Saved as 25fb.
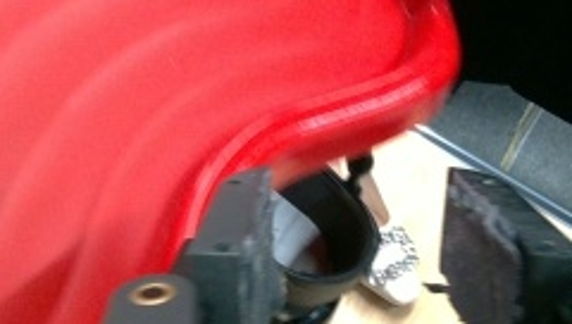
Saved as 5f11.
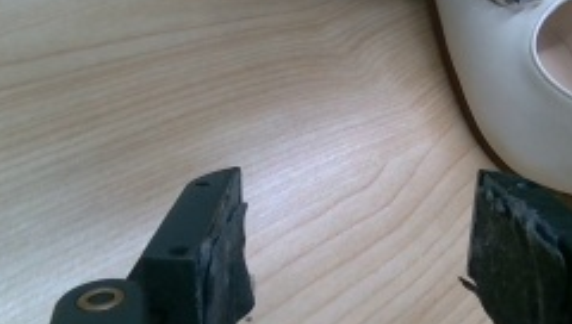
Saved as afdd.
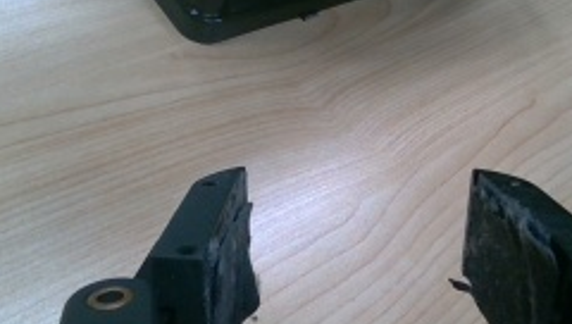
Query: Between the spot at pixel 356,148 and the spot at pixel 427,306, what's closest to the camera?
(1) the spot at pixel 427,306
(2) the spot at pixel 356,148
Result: (1) the spot at pixel 427,306
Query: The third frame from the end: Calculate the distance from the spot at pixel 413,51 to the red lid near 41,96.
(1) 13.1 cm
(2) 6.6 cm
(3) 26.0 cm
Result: (1) 13.1 cm
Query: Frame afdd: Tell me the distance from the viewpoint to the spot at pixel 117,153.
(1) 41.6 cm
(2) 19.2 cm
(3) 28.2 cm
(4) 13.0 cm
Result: (2) 19.2 cm
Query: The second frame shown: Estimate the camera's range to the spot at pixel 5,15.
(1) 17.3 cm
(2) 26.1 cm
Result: (1) 17.3 cm
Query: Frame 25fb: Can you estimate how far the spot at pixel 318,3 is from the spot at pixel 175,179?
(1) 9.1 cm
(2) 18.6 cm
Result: (1) 9.1 cm
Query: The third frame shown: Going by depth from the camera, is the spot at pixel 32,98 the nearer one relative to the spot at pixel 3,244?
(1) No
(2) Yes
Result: (1) No
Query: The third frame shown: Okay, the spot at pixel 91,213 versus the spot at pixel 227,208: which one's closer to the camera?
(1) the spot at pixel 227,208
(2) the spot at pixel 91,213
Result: (1) the spot at pixel 227,208
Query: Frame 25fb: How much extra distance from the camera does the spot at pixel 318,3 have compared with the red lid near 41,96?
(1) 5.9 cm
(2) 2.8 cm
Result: (1) 5.9 cm
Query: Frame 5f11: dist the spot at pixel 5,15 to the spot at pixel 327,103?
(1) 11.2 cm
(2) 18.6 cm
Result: (1) 11.2 cm
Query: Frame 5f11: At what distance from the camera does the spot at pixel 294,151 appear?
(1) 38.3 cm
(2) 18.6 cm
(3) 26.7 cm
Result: (2) 18.6 cm
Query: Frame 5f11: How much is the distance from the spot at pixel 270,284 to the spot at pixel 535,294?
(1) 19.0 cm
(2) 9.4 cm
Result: (2) 9.4 cm
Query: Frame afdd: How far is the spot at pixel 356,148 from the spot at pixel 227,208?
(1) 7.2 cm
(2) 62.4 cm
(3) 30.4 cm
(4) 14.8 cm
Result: (4) 14.8 cm
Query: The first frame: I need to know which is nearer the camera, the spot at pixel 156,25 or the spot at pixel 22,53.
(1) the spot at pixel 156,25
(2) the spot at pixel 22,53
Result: (2) the spot at pixel 22,53
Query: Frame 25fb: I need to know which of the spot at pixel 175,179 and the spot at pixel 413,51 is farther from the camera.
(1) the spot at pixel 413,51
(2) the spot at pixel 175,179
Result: (1) the spot at pixel 413,51
